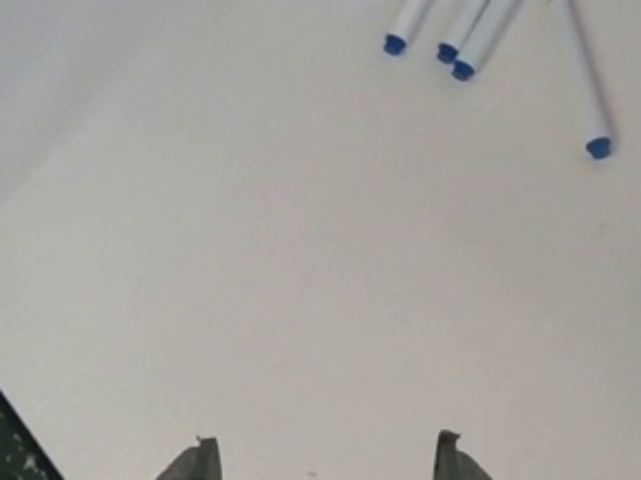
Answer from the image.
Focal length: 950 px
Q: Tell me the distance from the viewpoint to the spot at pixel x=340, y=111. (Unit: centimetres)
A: Depth: 41.9 centimetres.
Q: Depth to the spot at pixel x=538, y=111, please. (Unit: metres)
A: Approximately 0.391 metres.
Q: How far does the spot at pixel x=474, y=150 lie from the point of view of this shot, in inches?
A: That's 15.5 inches.
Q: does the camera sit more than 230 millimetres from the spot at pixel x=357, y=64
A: yes
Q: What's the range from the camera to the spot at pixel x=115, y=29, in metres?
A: It's about 0.472 metres away.
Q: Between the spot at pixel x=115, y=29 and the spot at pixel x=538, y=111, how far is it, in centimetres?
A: About 20.9 centimetres.
